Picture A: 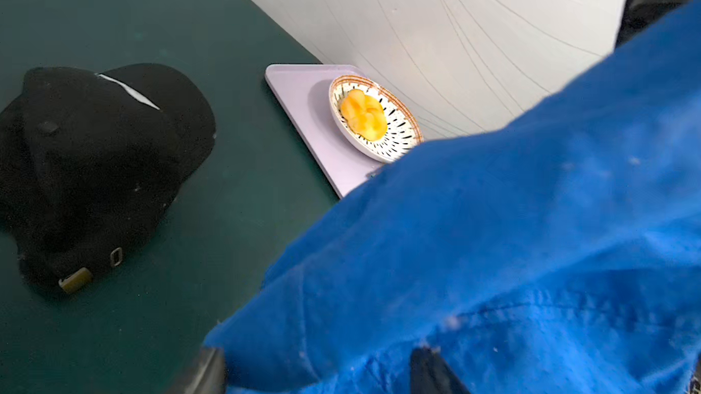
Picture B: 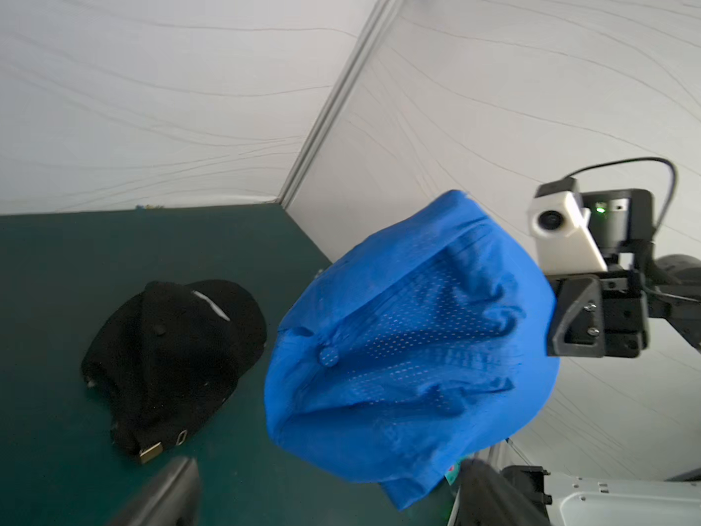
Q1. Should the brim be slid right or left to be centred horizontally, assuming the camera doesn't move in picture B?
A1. right

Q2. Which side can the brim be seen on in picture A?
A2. left

